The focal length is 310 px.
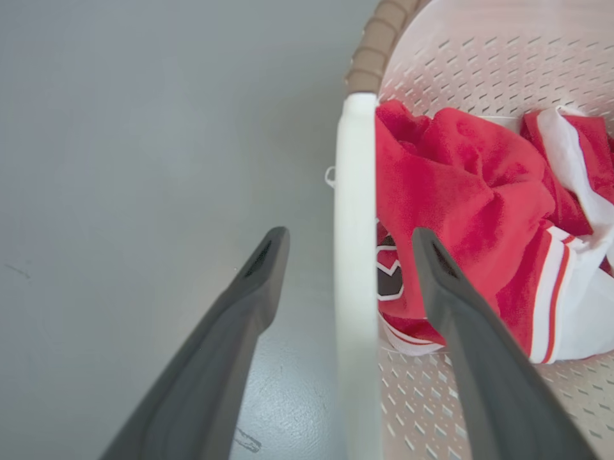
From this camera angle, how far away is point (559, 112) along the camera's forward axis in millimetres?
154

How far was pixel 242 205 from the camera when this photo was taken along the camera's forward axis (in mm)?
253

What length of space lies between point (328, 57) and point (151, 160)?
6.41 inches

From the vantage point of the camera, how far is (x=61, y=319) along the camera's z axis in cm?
25.3

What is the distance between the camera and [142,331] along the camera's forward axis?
254 millimetres

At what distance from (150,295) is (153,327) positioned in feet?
0.08

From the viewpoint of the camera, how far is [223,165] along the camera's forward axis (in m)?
0.26

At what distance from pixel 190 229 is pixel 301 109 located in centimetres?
12.9

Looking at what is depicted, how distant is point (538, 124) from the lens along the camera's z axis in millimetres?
159

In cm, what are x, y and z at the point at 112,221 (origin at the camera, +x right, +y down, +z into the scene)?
(-15.3, -0.7, 25.8)

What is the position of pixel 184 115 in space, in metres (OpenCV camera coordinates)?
(-0.097, -0.092, 0.254)

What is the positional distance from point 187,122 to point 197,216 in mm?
76

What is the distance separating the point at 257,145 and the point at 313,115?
0.05m

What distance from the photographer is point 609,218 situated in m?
0.14

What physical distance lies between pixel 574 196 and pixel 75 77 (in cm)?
35.5

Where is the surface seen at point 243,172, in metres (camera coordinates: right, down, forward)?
(-0.051, -0.046, 0.253)

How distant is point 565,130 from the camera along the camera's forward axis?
0.15 meters

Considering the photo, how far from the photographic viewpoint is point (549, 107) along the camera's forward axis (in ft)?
0.52
